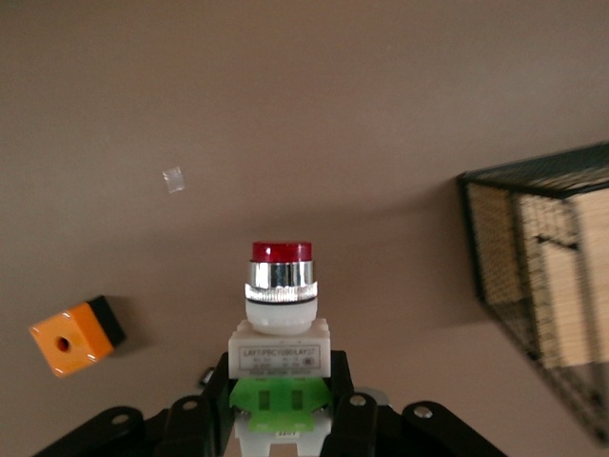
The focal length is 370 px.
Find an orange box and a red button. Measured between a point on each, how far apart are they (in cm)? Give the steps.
Orange box: at (74, 338), depth ≈ 48.0 cm
Red button: at (265, 251), depth ≈ 14.2 cm
Gap in the image plane ≈ 31.8 cm
Depth gap = 48.0 − 14.2 = 33.8 cm
Total distance = √(gap in the image plane² + depth gap²) = √(31.8² + 33.8²) = 46.4 cm
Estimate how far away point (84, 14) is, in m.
0.460
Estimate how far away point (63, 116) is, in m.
0.491
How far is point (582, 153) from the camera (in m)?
0.399
